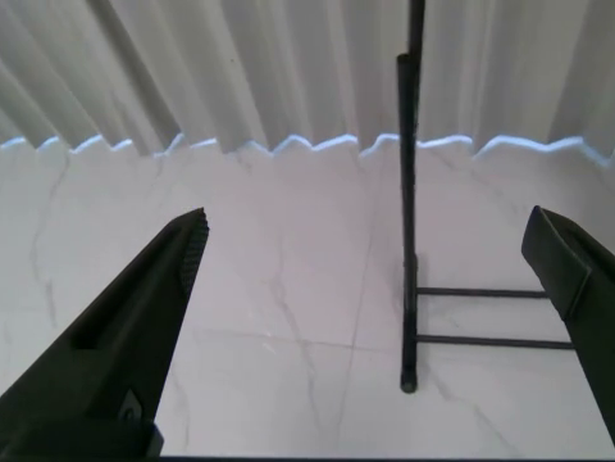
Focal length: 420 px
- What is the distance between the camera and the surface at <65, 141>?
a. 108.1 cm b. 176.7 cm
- b.
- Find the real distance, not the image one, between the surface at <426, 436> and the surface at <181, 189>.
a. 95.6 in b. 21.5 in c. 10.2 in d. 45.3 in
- d.
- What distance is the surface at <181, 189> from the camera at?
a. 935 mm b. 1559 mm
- b.
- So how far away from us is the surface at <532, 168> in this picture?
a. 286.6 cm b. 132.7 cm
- b.
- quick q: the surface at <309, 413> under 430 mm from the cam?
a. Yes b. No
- b.
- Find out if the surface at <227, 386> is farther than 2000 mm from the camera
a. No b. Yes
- a.
